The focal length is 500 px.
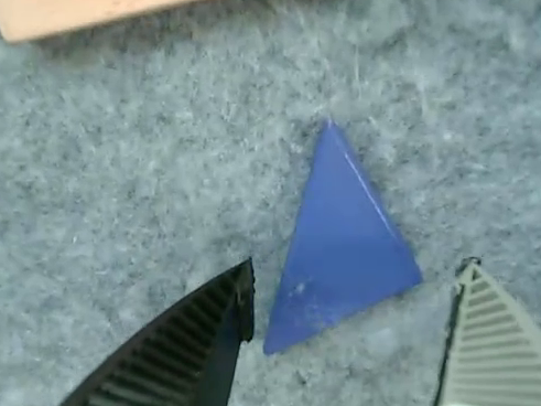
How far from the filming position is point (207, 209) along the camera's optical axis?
0.13 m

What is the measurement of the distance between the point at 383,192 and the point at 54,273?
90 millimetres

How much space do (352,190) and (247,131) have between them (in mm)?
29

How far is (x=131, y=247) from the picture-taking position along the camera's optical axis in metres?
0.13

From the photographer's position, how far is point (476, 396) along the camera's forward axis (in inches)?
3.16

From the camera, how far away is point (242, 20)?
114 millimetres

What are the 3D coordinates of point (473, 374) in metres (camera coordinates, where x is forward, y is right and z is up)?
(0.085, 0.035, -0.029)

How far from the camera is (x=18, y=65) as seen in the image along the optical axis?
119 mm

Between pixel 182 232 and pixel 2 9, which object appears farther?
pixel 182 232

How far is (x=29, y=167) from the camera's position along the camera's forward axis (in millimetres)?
127

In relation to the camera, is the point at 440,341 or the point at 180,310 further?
the point at 440,341

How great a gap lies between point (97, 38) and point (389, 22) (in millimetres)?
67

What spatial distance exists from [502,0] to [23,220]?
0.13 m

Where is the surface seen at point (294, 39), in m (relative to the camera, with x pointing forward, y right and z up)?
(0.114, 0.006, 0.037)

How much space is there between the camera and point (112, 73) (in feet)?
0.39

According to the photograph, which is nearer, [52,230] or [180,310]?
[180,310]

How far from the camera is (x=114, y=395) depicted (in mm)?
84

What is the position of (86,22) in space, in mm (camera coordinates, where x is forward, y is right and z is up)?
(107, -40, 39)

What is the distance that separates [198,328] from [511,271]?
3.24 inches

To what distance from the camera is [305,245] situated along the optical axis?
125 millimetres
